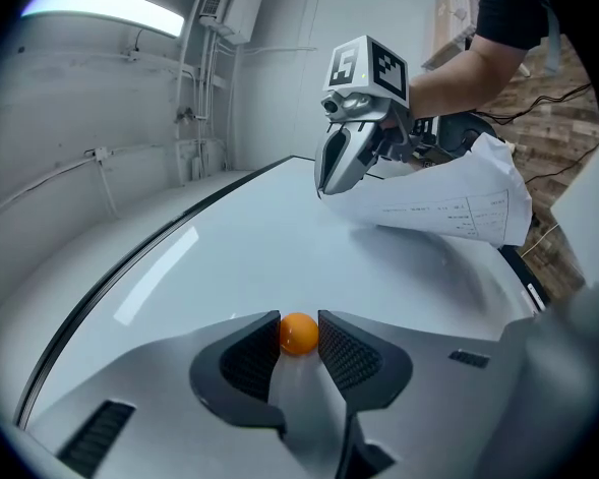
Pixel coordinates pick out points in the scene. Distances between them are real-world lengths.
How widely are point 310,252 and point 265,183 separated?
21.8cm

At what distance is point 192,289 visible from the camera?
0.360 ft

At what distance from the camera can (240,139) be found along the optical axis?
194.9 centimetres

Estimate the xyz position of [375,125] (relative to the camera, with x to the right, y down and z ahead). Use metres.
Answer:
(0.083, -0.122, 0.131)

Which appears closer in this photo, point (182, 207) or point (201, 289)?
point (201, 289)

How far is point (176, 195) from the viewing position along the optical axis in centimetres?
119.4

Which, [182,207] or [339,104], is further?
[182,207]

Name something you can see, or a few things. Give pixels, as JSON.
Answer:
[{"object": "ceiling strip light", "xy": [103, 9]}]

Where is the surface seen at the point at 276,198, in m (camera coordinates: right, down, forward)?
(-0.041, -0.072, 0.264)

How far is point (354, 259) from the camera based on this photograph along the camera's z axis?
0.17 m

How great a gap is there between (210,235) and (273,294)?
101 millimetres

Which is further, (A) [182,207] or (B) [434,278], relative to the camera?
(A) [182,207]

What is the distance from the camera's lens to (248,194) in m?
0.26

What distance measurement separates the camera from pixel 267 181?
32.7cm

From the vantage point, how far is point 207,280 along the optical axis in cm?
12.0

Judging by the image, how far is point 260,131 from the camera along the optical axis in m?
1.85

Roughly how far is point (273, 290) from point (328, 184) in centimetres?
13.4

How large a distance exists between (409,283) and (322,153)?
0.656 feet
